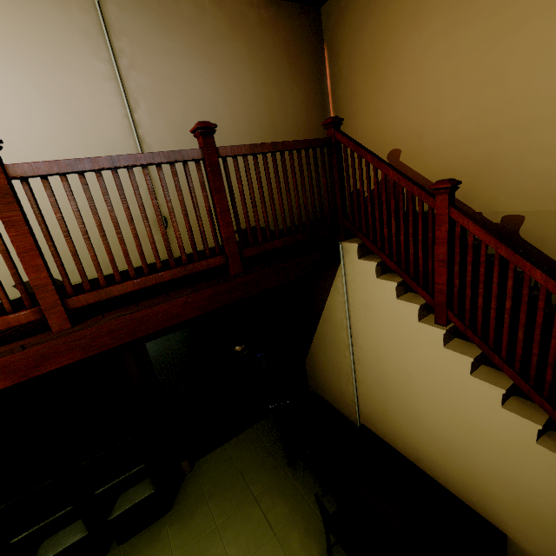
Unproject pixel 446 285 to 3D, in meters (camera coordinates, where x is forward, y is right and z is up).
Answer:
(1.99, 1.20, -0.05)

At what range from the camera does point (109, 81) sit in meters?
2.73

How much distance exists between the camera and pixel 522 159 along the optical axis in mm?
2539

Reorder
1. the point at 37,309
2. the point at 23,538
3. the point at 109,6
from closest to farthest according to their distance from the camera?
1. the point at 37,309
2. the point at 109,6
3. the point at 23,538

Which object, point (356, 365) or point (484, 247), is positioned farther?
point (356, 365)

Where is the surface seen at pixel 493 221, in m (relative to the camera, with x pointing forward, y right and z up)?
(2.88, 2.22, 0.59)

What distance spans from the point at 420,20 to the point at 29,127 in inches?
155

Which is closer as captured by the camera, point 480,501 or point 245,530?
point 480,501

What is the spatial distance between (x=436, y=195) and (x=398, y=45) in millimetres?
2434

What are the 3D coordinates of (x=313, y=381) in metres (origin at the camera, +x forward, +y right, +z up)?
(4.04, 0.51, -1.51)

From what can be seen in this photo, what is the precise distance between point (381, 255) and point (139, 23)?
3303mm

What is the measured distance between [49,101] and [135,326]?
2337 mm

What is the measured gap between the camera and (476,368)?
6.68ft

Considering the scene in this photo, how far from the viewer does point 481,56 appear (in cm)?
256

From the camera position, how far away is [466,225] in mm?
1770

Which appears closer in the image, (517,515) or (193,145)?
(517,515)

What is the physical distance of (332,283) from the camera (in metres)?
2.99

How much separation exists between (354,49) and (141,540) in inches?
258

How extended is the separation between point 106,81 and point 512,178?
4.03m

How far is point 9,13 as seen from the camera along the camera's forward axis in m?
2.31

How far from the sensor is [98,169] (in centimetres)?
163

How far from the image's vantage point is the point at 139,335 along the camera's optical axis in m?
1.88

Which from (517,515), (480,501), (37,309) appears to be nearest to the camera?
(37,309)
